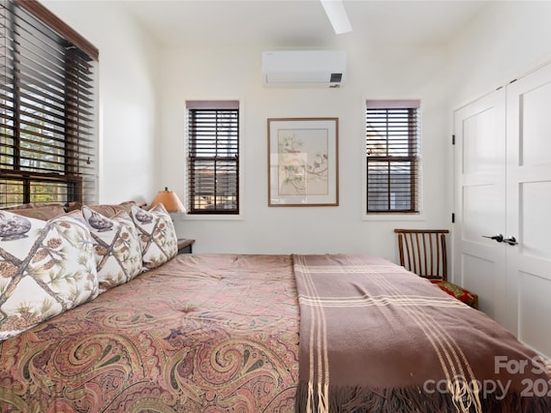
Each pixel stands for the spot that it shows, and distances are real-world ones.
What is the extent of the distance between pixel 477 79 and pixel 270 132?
1954 millimetres

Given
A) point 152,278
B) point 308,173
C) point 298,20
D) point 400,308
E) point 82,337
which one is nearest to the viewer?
point 82,337

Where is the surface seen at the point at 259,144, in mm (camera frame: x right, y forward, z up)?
(-172, 3107, 666)

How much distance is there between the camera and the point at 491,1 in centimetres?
230

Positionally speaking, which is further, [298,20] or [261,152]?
[261,152]

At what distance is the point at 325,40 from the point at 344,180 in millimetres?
1423

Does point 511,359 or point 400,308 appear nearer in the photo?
point 511,359

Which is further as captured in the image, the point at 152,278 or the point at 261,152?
the point at 261,152

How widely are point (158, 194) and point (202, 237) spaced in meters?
0.66

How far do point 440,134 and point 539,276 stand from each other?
5.48 feet

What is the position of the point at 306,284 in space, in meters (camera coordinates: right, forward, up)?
(0.16, 1.51, -0.41)

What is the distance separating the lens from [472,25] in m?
2.56

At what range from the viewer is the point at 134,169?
263 cm

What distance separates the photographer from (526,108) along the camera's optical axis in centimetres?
195

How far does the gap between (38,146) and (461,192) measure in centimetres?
337

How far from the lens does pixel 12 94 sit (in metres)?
1.54

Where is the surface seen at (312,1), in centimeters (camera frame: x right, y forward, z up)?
(31, 236, 169)

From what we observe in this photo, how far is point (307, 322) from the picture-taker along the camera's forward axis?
103cm

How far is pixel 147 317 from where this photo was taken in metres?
1.08

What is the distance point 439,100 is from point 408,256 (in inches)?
66.3

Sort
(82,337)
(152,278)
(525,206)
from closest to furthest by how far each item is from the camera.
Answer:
(82,337) → (152,278) → (525,206)

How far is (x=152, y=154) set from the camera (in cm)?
298

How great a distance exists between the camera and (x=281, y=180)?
3103 millimetres
